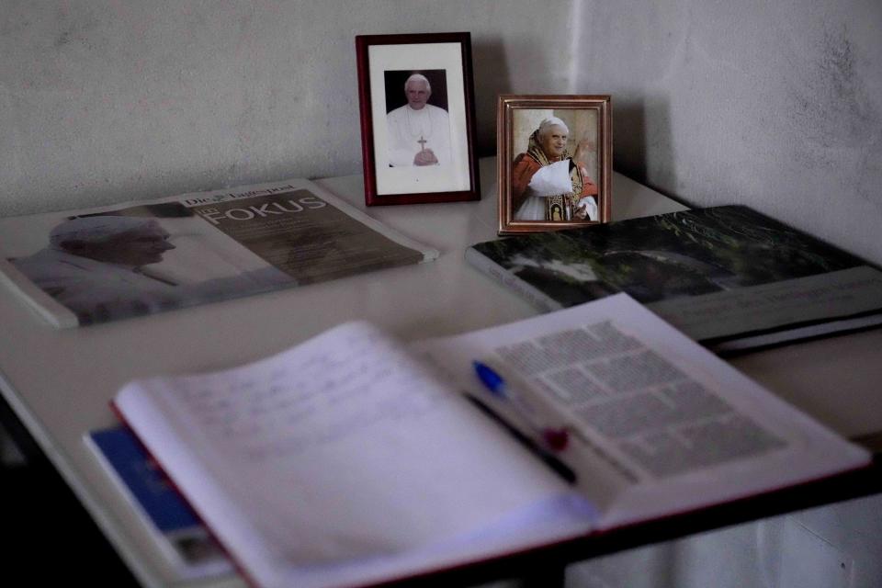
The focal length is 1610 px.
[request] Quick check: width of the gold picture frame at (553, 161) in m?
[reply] 0.13 m
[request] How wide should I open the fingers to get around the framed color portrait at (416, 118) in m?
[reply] 0.13 m
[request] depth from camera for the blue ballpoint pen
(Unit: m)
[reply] 1.39 m
